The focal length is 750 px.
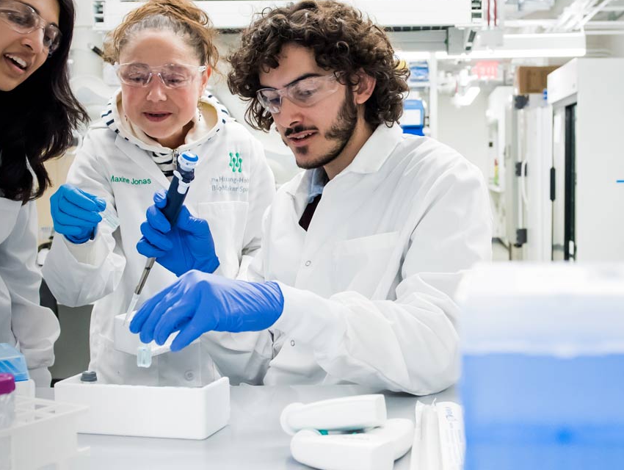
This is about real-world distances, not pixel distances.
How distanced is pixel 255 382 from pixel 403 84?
0.87 m

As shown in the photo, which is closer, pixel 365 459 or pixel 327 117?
pixel 365 459

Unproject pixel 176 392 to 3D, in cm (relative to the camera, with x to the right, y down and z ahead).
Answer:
(-23, 27, 125)

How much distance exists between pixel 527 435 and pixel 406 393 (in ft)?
3.77

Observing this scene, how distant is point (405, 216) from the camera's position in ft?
5.75

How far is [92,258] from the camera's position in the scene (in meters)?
1.93

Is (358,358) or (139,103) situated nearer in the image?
(358,358)

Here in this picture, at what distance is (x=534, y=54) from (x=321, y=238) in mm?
5722

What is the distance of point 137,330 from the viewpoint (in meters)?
1.31

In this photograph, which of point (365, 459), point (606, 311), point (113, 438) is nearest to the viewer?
point (606, 311)

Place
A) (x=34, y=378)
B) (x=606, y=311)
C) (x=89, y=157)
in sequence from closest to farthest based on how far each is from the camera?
1. (x=606, y=311)
2. (x=34, y=378)
3. (x=89, y=157)

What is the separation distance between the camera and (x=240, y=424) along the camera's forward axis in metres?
1.34

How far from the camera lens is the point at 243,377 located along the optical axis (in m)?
2.00

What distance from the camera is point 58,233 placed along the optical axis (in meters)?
1.89

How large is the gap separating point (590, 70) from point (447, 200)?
5570 millimetres

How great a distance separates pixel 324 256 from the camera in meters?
1.81

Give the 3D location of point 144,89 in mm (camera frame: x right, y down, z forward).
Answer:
(-469, -409, 2090)

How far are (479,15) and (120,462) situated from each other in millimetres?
1864

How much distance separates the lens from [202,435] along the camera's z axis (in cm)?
125

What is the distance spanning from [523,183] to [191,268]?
29.5 feet

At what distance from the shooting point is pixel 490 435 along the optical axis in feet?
1.44

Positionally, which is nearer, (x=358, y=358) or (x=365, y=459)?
(x=365, y=459)

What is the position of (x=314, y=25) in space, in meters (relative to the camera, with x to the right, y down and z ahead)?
(0.00, -0.50, 1.81)
